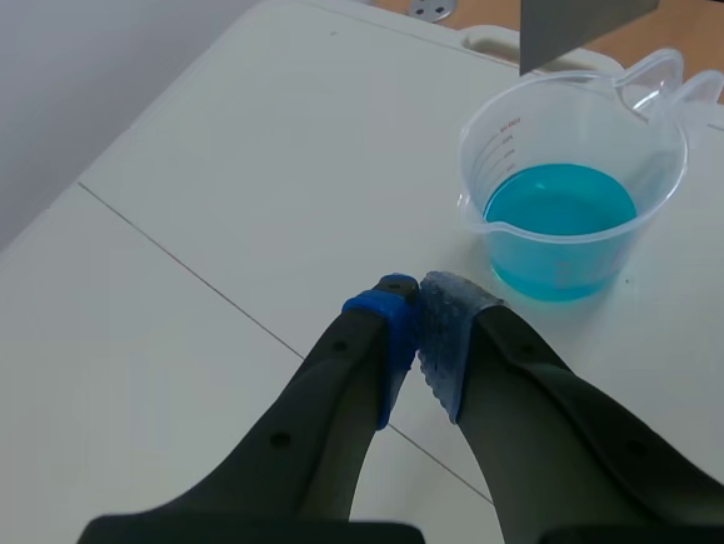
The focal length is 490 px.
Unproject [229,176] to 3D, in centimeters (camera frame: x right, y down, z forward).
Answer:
(-10.4, -7.4, 38.8)

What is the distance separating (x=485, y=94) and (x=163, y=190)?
10.32 inches

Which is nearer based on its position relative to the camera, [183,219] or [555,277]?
[555,277]

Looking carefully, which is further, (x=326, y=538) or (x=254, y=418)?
(x=254, y=418)

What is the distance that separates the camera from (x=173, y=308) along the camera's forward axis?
0.342 m

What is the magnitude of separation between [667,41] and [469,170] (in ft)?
1.716

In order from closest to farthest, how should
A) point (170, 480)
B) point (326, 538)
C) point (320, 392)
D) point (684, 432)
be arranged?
1. point (326, 538)
2. point (320, 392)
3. point (684, 432)
4. point (170, 480)

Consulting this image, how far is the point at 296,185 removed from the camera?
1.192 feet

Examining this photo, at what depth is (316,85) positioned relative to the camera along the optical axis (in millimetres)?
409

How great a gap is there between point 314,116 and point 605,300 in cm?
25.6

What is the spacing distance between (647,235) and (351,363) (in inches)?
9.98

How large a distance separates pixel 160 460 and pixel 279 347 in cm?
9.6

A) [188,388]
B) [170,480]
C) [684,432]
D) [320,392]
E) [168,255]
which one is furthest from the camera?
[168,255]

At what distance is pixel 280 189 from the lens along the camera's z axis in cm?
36.6

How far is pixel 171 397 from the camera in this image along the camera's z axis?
30.9 cm

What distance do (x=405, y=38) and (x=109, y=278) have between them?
0.995 ft

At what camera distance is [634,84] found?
22.6 cm

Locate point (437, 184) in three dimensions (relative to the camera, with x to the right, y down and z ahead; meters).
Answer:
(0.050, -0.059, 0.329)

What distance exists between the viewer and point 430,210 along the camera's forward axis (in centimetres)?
32.1

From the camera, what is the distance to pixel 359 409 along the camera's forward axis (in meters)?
0.082

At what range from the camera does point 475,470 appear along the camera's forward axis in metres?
0.239

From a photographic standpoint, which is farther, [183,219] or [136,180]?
[136,180]

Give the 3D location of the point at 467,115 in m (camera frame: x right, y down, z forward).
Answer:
(0.075, -0.112, 0.350)
